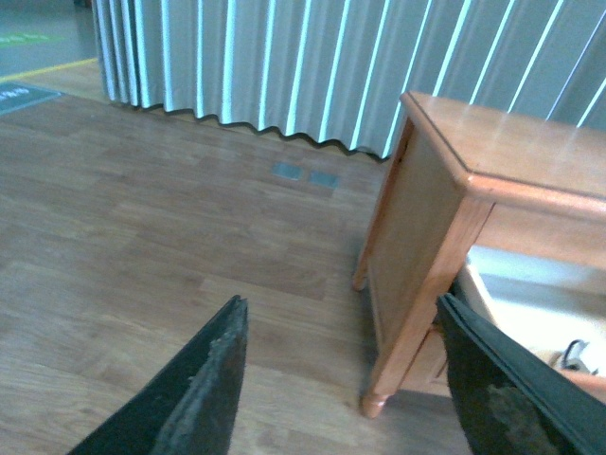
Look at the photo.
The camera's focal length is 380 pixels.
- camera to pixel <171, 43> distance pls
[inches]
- Its depth is about 68.1 inches.
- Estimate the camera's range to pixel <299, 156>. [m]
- 1.784 meters.
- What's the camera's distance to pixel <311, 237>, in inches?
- About 47.6 inches from the camera.
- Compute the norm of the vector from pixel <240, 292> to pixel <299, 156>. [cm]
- They're about 99.5 centimeters apart.
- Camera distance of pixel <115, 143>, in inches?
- Looks like 61.1 inches.
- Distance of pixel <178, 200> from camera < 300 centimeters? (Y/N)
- Y
